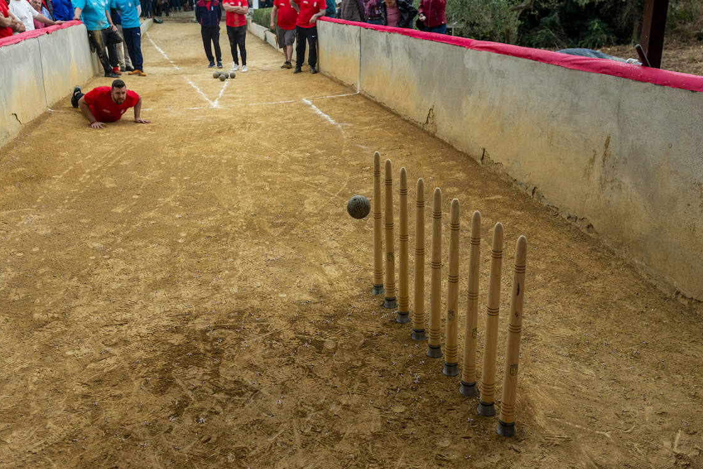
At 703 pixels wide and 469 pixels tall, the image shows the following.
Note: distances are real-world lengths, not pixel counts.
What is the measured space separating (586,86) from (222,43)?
772 inches

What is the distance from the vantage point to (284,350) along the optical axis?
432 centimetres

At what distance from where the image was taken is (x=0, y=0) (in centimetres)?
1054

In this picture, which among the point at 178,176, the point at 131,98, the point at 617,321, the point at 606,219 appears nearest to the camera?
the point at 617,321

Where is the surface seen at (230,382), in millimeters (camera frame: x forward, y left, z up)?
(3978, 736, -897)

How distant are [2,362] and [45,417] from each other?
769 millimetres

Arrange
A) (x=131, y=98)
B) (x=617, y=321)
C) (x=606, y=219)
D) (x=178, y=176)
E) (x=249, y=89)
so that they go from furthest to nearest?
(x=249, y=89) > (x=131, y=98) > (x=178, y=176) > (x=606, y=219) > (x=617, y=321)

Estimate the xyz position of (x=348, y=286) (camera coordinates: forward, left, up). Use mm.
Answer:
(5219, 29, -418)

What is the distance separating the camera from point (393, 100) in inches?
438

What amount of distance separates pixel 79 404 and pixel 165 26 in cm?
3190

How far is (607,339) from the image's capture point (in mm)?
4423

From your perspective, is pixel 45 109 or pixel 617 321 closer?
pixel 617 321

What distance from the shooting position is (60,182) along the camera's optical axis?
301 inches

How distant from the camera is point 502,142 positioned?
7.50 meters

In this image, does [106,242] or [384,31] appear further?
[384,31]

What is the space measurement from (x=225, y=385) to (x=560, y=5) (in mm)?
17303

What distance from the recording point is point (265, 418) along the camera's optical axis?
3660 millimetres

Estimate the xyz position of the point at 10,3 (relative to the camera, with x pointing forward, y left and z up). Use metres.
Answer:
(12.33, 6.57, 4.45)

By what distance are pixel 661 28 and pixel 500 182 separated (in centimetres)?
248

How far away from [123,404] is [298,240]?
2.63 meters

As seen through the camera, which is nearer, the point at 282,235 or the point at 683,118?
the point at 683,118

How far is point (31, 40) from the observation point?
413 inches

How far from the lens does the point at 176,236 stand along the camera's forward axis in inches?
242
